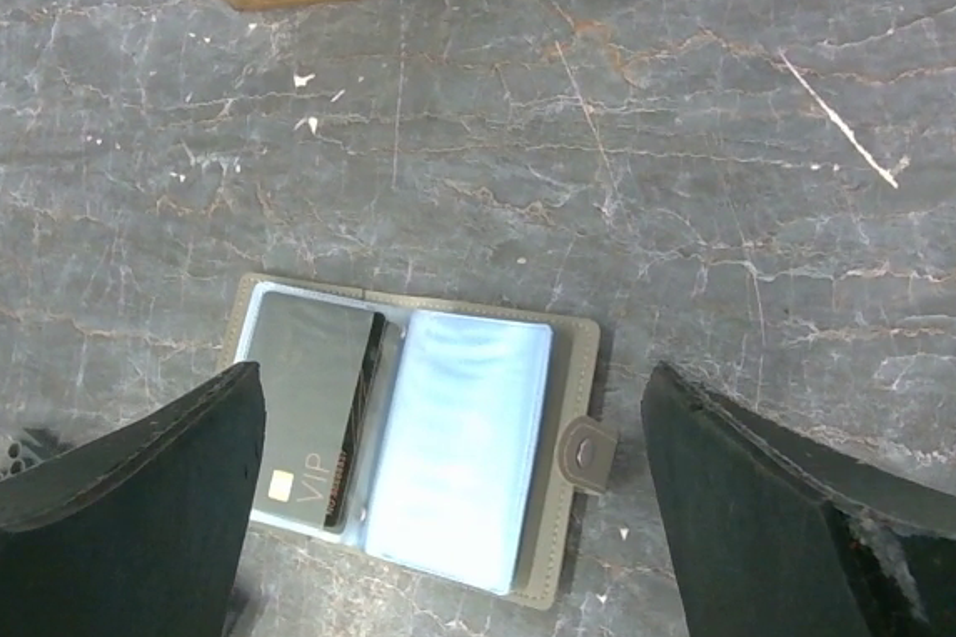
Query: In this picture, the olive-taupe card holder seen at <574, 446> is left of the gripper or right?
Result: right
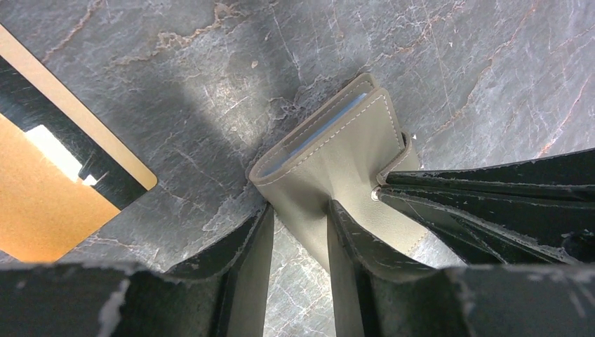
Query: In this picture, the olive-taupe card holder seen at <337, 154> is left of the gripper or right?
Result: right
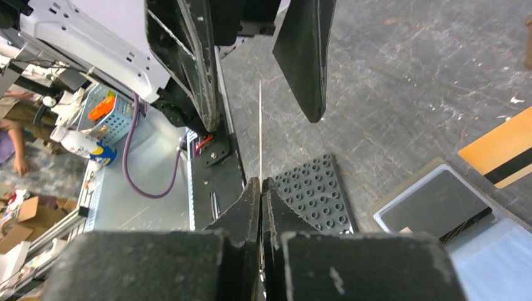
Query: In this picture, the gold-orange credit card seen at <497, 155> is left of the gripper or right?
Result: right
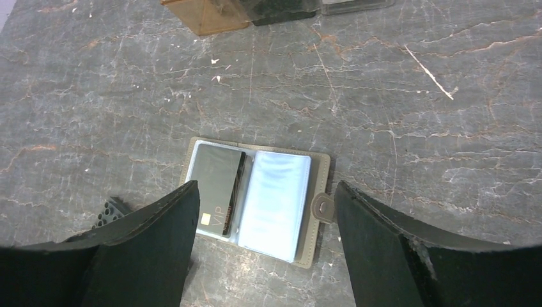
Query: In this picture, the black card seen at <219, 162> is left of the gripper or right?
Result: left
